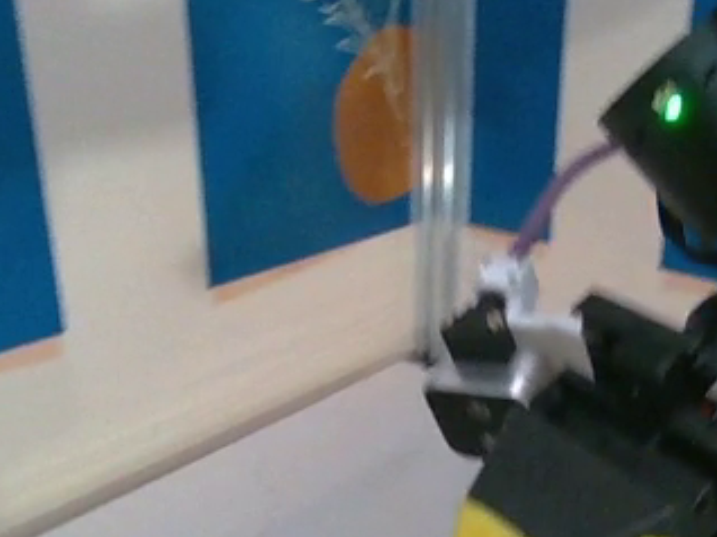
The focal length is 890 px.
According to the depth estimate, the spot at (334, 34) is 77.2 cm from the camera.
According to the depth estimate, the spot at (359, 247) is 84.8 cm from the camera.
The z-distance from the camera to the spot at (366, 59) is 80.6 cm.
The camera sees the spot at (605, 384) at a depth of 24.8 cm.
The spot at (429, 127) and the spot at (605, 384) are 64.3 cm apart.
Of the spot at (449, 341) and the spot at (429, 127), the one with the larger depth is the spot at (429, 127).
